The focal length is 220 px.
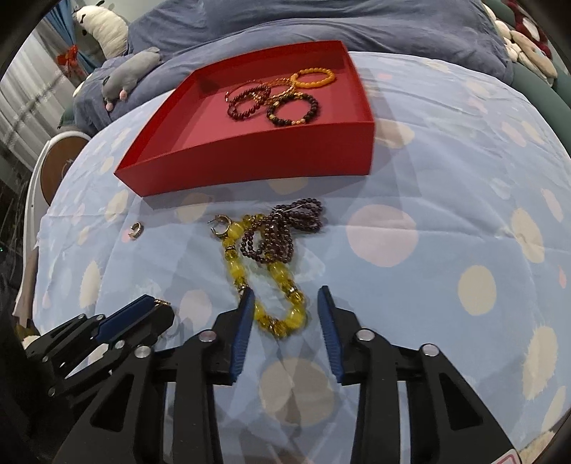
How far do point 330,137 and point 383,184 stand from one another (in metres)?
0.056

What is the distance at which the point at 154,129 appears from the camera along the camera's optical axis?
21.6 centimetres

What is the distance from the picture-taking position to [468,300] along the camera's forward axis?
103 millimetres

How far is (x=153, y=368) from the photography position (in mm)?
60

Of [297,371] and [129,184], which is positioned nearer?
[297,371]

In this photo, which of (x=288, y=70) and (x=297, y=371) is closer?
(x=297, y=371)

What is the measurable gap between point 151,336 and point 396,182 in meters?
0.200

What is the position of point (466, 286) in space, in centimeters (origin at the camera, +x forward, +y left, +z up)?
(10.6, -11.8, -3.0)

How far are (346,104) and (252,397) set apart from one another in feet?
0.904

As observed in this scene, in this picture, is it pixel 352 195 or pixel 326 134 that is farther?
pixel 352 195

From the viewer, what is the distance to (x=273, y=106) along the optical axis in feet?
0.718

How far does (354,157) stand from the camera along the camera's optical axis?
0.142 m

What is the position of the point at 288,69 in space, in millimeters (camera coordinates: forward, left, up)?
(263, -3, 259)

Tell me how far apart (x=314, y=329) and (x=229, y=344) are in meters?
0.060

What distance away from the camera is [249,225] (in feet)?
0.515

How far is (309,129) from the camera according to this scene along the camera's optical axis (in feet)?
0.405

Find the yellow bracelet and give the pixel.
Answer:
[274, 289]

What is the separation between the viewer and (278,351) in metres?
0.121
